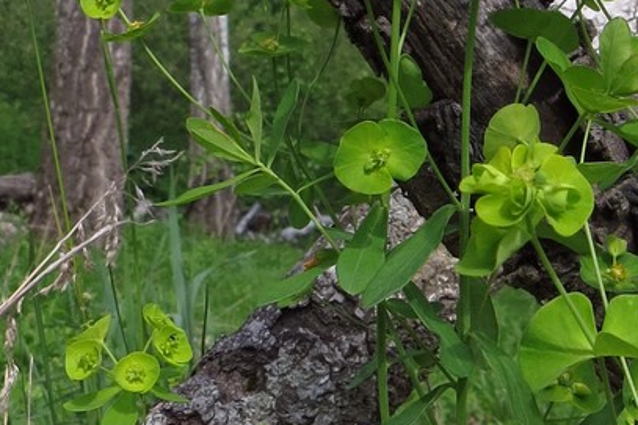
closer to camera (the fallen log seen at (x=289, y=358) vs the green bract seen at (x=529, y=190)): The green bract
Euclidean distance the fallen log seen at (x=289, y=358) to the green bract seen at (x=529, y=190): 0.233 m
